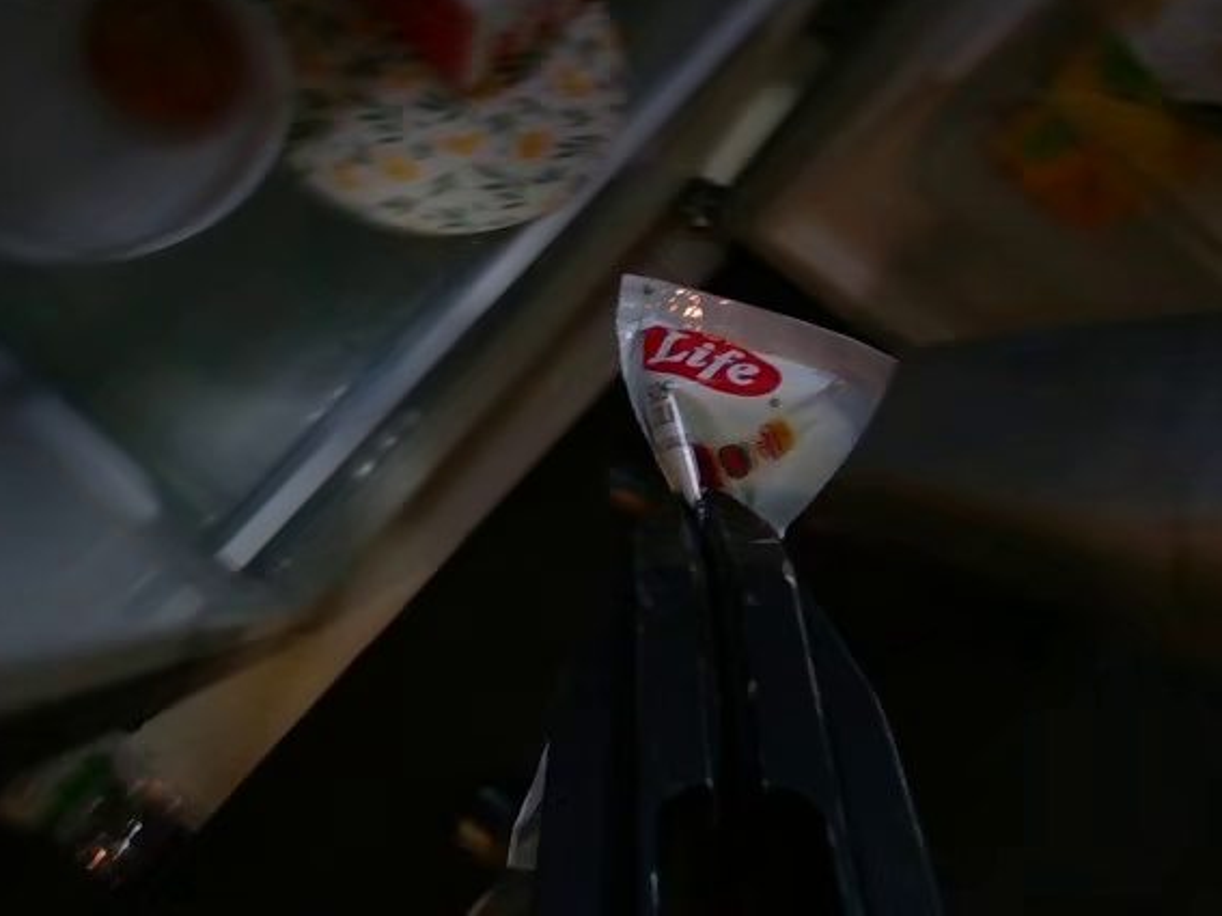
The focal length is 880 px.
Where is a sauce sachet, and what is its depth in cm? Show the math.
Location: (740, 408)
Endpoints: (622, 372), (853, 447)
Size in the image = √((853 − 622)² + (447 − 372)²) = 243 px
Actual size ≈ 3.7 cm
Depth = focal length × actual size / size in the image = 880 × 3.7 / 243 = 13.4 cm
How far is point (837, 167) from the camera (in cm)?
53.0
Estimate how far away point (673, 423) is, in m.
0.119
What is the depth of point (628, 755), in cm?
7.1
